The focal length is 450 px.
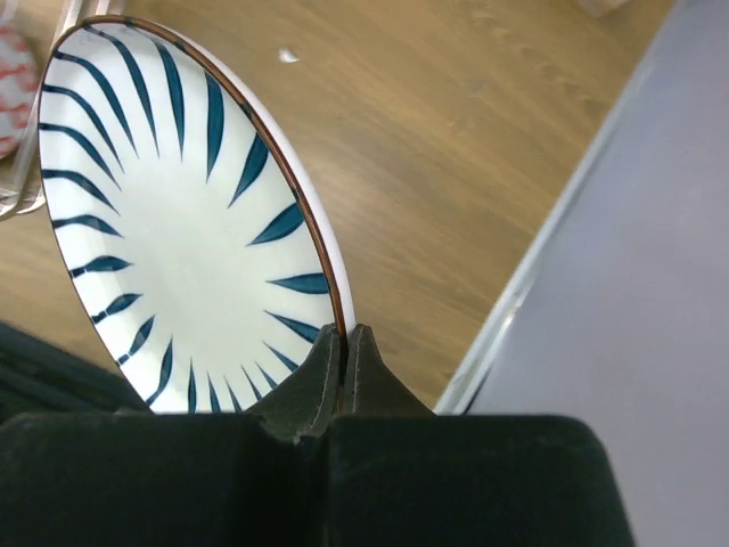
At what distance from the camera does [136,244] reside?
0.21m

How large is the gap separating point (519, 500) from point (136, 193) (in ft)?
0.69

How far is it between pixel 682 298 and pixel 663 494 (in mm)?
135

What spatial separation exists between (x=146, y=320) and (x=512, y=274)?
0.31m

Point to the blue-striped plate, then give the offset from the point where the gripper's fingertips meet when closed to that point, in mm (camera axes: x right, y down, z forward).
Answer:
[182, 239], offset (-73, -35, 42)

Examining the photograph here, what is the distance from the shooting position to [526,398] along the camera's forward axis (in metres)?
0.40

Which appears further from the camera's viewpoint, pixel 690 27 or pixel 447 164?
pixel 690 27

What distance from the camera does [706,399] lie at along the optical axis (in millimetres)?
271

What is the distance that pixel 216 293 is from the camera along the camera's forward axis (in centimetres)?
19.1

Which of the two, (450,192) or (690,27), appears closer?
(450,192)

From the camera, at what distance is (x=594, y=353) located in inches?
14.15

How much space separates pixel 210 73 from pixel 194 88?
19 mm

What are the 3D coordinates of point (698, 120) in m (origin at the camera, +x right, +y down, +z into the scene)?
(0.287, -0.135, 0.383)

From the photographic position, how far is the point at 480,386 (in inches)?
17.59

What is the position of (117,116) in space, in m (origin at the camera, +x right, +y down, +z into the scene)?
(-0.103, -0.066, 0.183)

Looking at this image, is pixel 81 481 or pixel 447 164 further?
pixel 447 164

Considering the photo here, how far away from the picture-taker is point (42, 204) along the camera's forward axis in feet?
1.06

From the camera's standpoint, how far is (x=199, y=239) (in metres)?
0.18
